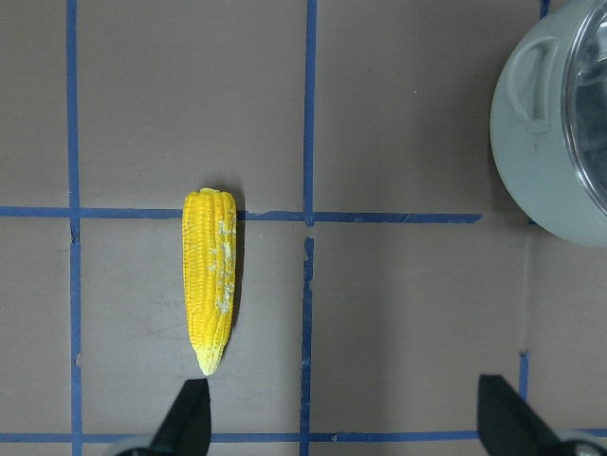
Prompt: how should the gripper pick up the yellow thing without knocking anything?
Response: grip it gently across its narrow width

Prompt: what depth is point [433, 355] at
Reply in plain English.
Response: 0.477m, roughly.

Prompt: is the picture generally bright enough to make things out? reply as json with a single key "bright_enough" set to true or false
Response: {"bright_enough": true}

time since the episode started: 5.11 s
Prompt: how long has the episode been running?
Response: 5.11 s

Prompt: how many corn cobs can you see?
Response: just one

